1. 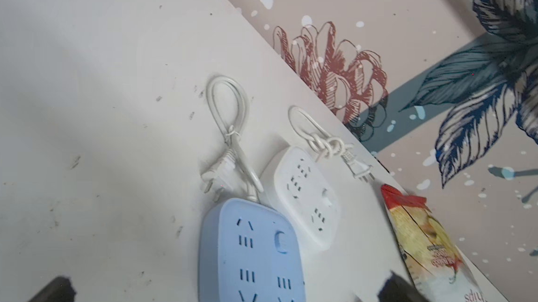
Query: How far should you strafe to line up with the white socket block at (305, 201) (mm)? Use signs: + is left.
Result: -92
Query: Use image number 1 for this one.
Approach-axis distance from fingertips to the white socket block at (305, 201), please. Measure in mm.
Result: 207
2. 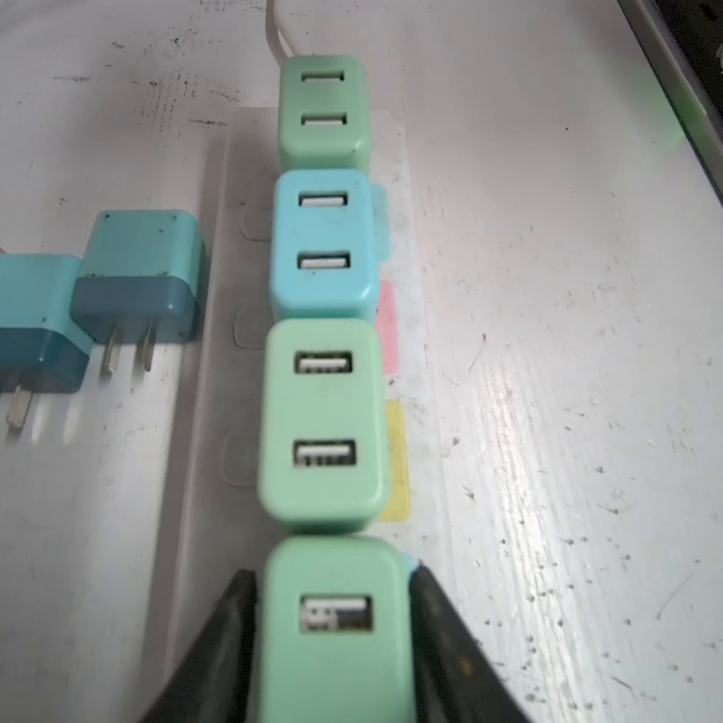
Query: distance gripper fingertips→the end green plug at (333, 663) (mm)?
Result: 28
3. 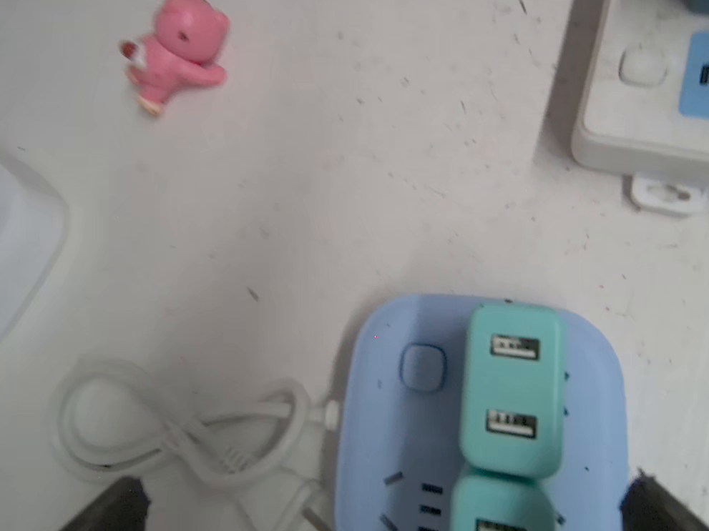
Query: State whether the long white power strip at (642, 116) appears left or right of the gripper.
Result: right
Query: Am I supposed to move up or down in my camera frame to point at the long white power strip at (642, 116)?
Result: up
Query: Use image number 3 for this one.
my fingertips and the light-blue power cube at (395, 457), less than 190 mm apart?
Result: yes
